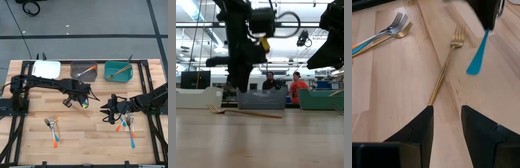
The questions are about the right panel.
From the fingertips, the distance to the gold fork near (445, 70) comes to 175 millimeters.
